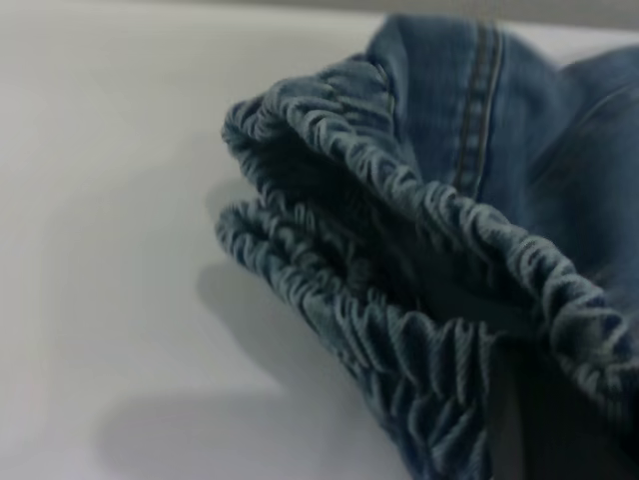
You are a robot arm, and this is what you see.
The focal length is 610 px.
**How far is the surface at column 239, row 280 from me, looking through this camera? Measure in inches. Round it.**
Approximately 11 inches.

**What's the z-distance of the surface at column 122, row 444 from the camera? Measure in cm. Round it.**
Depth: 24 centimetres.

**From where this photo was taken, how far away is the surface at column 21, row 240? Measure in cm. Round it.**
Around 26 centimetres.

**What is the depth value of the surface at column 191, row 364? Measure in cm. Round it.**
That's 25 centimetres.

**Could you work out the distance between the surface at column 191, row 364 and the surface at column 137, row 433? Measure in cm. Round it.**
It's about 3 centimetres.

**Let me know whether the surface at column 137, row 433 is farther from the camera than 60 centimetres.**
No

